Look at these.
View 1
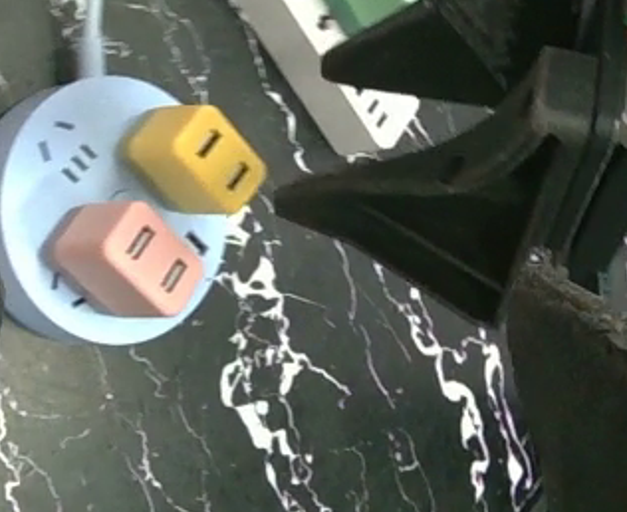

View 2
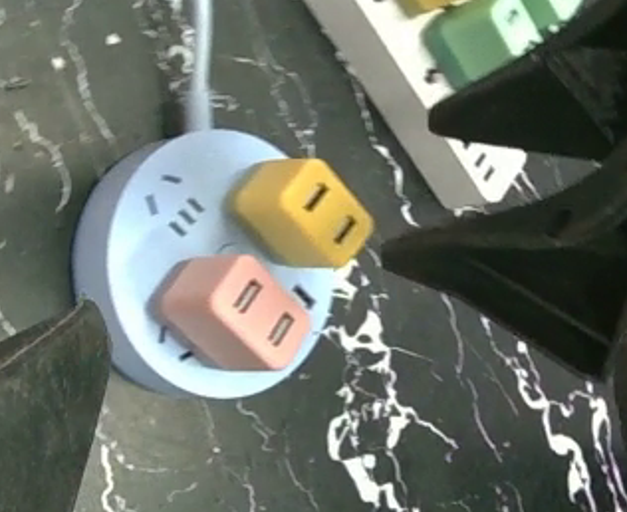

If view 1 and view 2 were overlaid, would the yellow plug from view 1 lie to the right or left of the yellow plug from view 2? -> Left
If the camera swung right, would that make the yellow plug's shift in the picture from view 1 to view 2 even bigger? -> No
